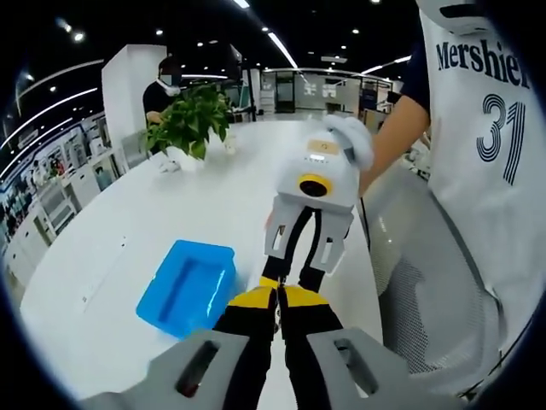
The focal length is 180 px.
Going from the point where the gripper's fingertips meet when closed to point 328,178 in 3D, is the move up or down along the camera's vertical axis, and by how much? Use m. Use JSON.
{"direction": "up", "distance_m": 0.079}

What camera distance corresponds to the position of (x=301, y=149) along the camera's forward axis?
0.14 meters

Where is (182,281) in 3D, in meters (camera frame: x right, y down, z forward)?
(-0.172, 0.140, 0.280)

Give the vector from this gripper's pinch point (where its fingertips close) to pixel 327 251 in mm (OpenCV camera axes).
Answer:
(45, -15, 47)

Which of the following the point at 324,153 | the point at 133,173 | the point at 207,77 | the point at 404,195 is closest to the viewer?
the point at 324,153

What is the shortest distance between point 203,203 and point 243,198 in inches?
4.72

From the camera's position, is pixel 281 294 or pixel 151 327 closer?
pixel 281 294

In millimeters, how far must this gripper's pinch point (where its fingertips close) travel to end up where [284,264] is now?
51

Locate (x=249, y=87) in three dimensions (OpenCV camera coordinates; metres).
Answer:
(-0.271, -1.213, 1.548)

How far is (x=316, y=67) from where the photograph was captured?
472.6 centimetres

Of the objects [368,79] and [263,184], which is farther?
[368,79]

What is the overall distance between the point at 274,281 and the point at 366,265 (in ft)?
0.74

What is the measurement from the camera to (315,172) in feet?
0.43

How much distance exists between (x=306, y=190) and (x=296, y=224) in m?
0.05

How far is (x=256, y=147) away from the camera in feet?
3.04

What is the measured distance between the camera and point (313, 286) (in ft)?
0.49

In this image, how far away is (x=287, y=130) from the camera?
1290mm

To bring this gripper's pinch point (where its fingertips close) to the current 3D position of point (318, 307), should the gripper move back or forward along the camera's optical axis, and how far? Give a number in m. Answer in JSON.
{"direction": "back", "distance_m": 0.036}

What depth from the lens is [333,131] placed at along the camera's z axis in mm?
147

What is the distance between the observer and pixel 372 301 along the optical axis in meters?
0.24

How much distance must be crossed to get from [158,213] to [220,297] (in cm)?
37.5

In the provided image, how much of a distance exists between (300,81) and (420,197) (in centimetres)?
651.5

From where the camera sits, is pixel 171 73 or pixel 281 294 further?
pixel 171 73

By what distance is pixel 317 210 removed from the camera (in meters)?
0.18

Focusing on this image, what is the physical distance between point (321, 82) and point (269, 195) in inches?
248.48

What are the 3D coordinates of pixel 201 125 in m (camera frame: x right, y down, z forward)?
(-0.269, -0.289, 0.567)

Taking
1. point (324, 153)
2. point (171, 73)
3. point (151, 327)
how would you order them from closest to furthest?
point (324, 153), point (151, 327), point (171, 73)
